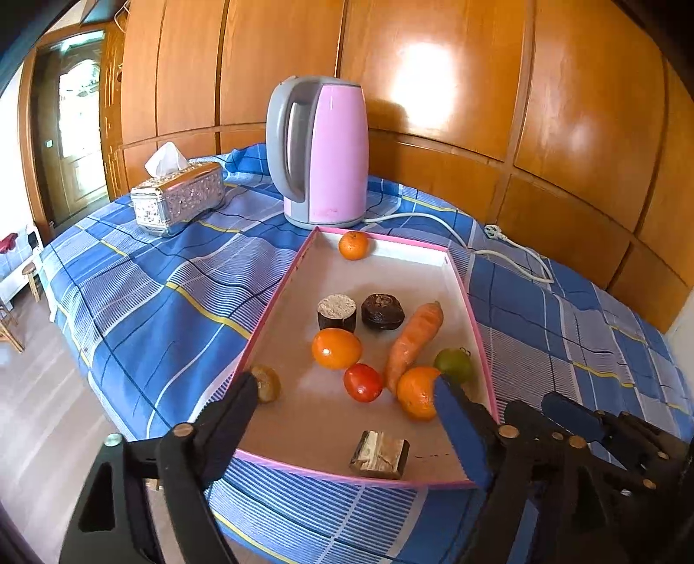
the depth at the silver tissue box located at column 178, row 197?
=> 36.5 cm
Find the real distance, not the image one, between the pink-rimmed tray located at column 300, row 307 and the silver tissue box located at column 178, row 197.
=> 32.1 cm
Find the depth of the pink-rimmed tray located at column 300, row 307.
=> 25.9 cm
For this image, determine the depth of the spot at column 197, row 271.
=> 29.4 cm
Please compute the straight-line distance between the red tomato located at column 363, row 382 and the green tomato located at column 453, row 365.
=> 7.4 cm
